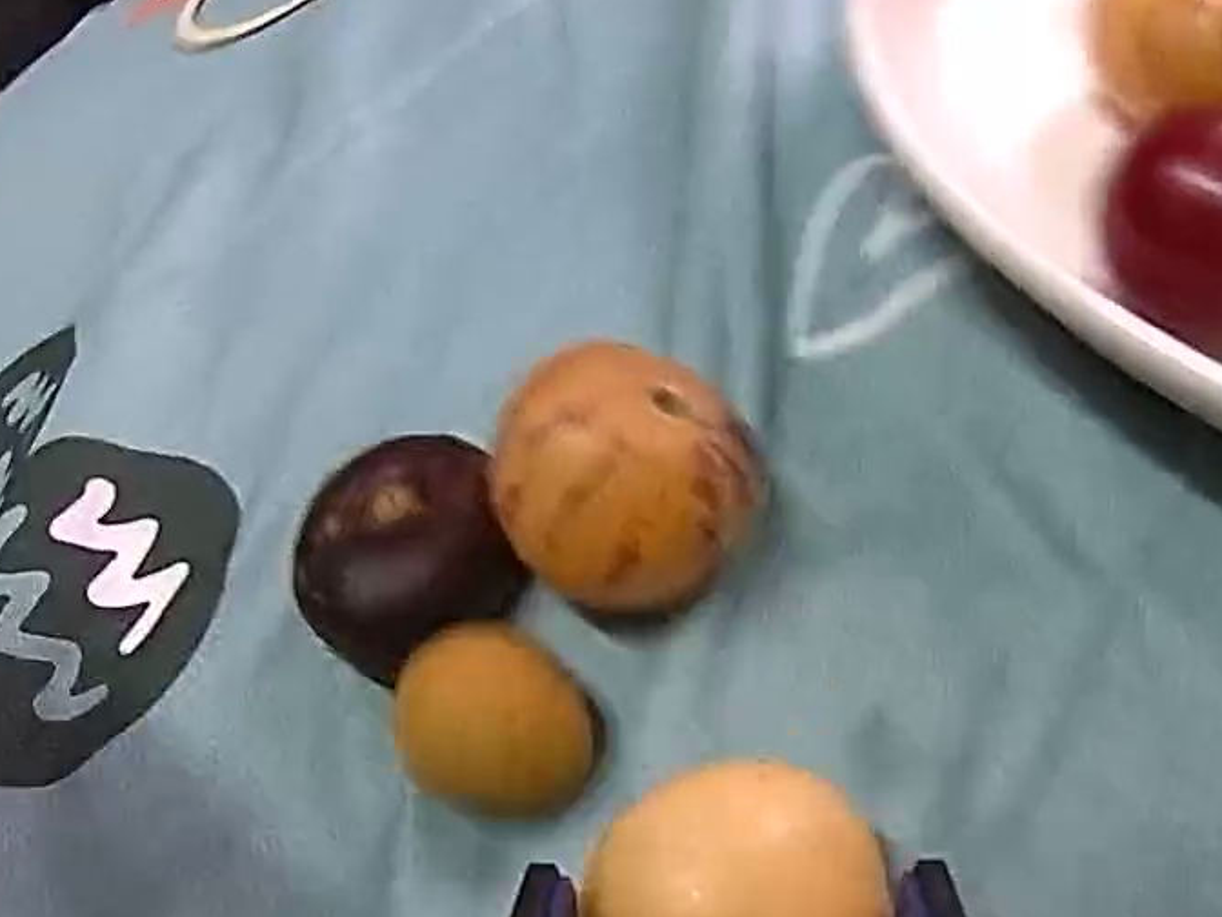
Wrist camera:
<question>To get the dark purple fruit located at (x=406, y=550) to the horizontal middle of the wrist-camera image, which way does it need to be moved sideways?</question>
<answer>right</answer>
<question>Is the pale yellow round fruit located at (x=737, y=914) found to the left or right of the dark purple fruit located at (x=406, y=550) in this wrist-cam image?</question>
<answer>right</answer>
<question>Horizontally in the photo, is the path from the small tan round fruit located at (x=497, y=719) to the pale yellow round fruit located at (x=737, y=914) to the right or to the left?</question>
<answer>right</answer>
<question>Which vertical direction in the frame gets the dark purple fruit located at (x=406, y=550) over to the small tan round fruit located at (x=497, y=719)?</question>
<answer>down</answer>
